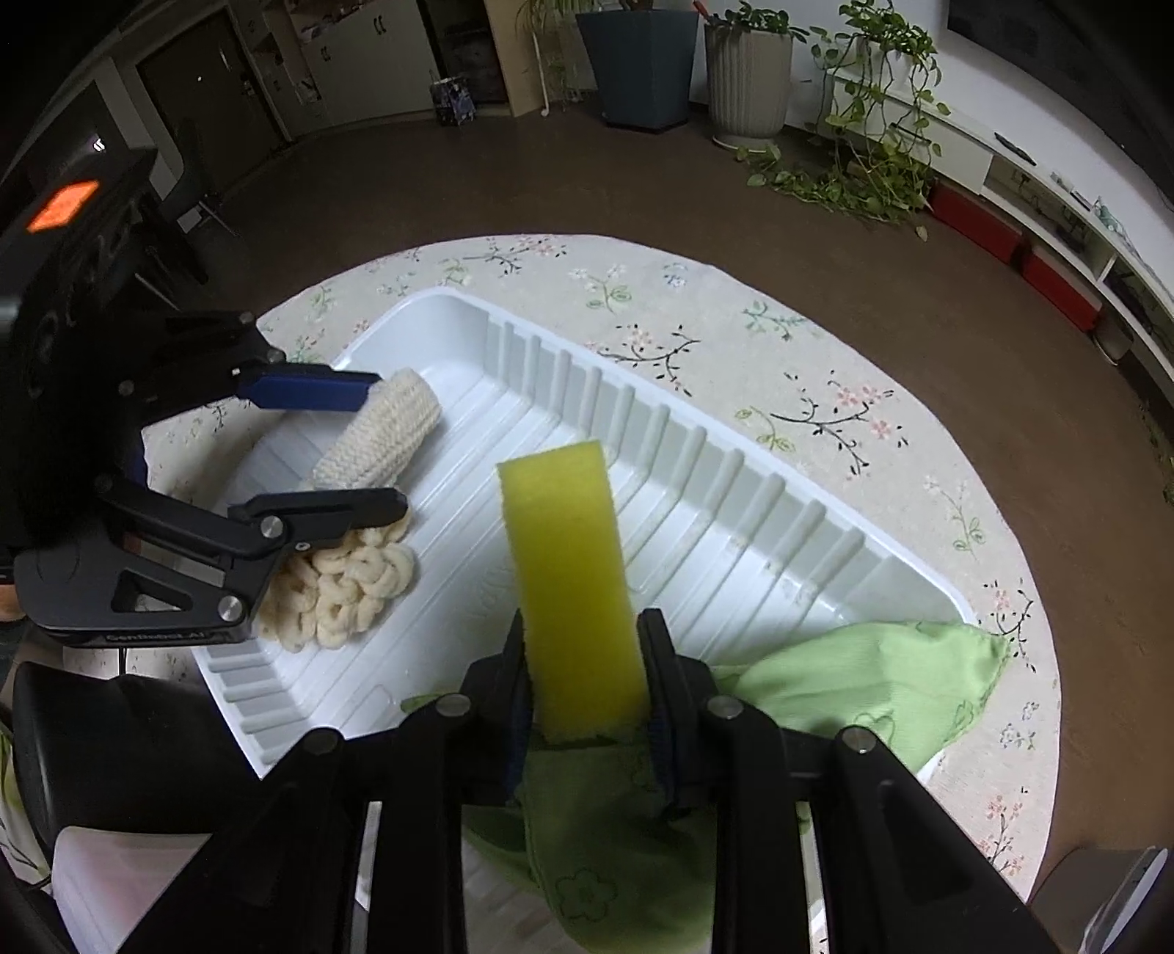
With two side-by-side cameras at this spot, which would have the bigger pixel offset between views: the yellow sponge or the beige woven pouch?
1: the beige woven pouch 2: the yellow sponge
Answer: 2
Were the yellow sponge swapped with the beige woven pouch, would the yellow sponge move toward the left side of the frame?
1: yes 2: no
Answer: 1
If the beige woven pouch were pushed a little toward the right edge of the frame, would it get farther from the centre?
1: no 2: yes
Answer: 1
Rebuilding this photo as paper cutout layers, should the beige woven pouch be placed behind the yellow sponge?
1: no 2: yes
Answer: 2
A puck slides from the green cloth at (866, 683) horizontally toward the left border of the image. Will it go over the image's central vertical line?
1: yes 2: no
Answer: 1
